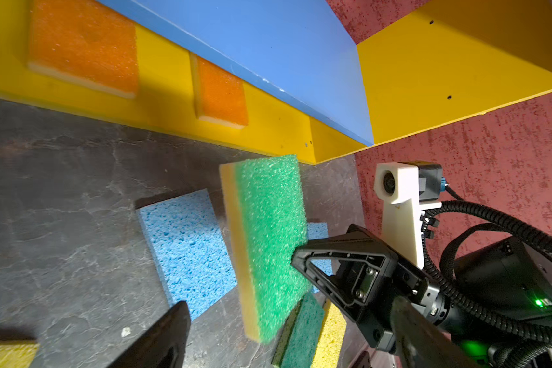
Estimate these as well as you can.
closer to fingertips, the yellow sponge at (333, 328) vs the orange sponge at (218, 87) ... The orange sponge
gap fingertips the green sponge at (261, 186) ... 9 centimetres
